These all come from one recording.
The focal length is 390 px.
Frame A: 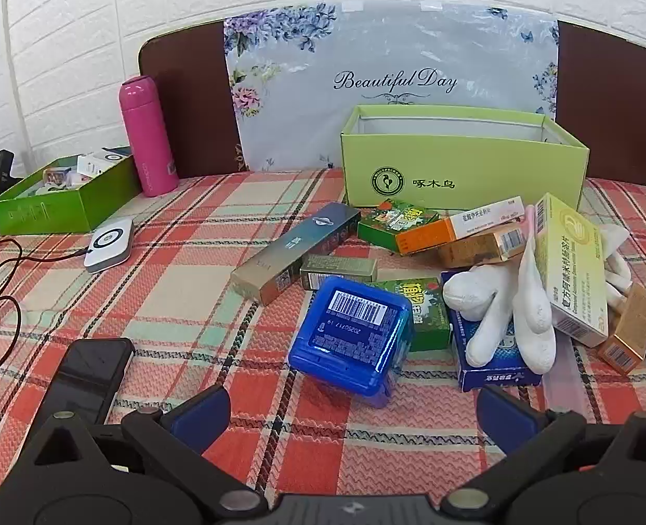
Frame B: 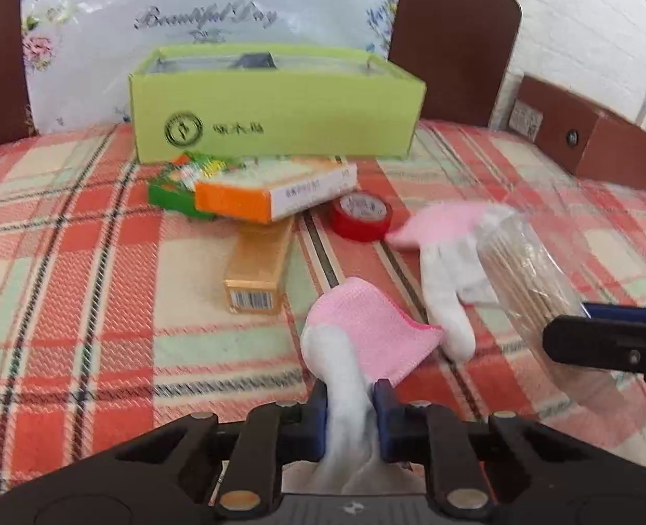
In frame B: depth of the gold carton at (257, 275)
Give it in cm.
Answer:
21.2 centimeters
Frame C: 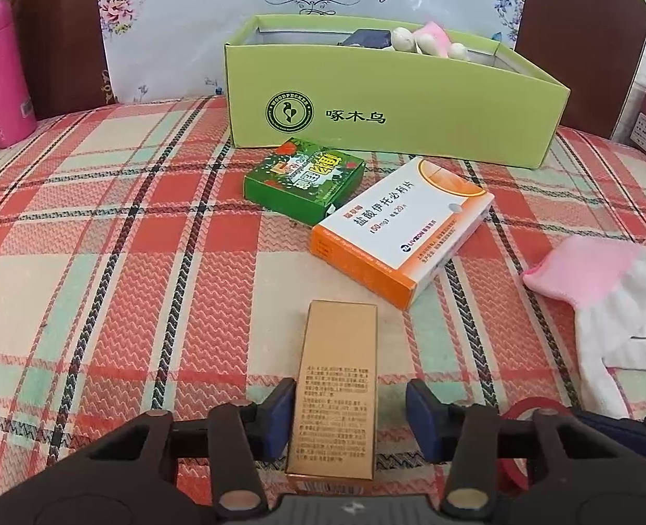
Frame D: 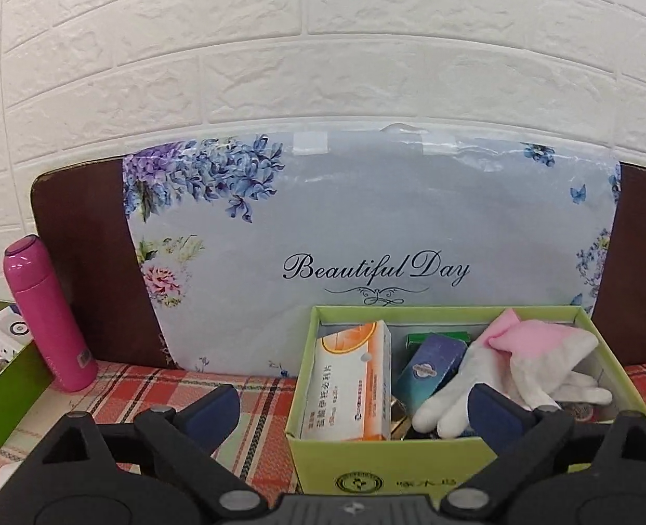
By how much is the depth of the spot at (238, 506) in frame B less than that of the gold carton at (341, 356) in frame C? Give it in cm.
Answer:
8.9 centimeters
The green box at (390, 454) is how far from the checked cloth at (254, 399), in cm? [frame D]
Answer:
19.3 centimeters
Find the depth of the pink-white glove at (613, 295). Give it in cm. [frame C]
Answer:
17.3 centimeters
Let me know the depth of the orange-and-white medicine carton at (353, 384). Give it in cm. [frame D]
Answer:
28.2 centimeters
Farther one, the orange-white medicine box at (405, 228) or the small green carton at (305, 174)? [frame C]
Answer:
The small green carton
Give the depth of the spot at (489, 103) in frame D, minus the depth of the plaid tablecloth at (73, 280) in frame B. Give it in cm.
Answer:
7.8 centimeters
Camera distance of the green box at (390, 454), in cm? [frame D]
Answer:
22.9 centimeters
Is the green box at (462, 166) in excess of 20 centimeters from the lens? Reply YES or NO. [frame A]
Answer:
YES
